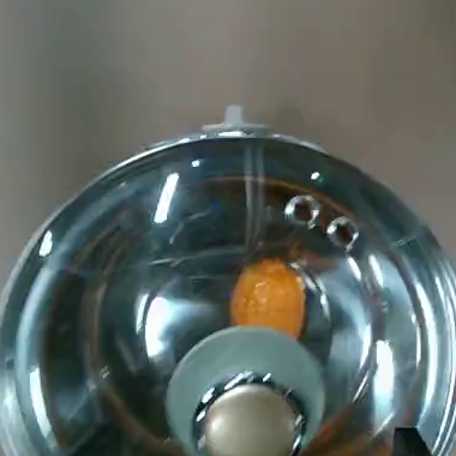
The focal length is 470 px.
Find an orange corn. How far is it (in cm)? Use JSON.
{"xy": [267, 297], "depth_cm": 28.2}
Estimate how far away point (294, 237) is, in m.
0.28
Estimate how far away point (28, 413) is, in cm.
23.1
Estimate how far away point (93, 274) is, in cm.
24.8
